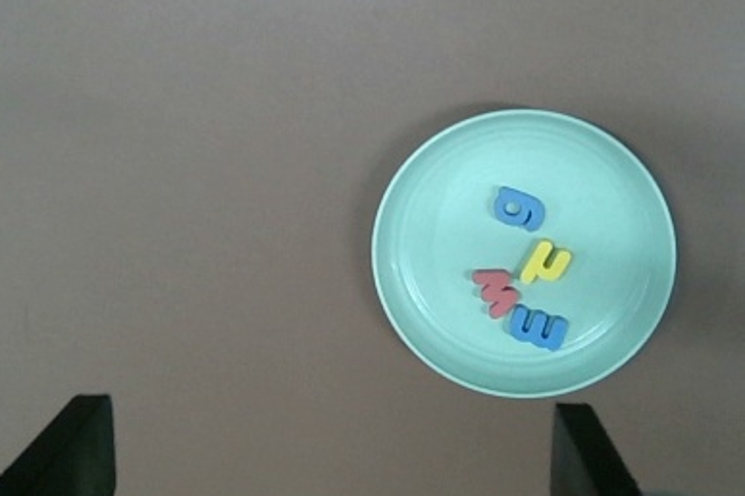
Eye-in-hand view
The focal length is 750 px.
> Could you tell me the width of the green plate seen at <524, 254> (millimeters)?
Around 201 mm.
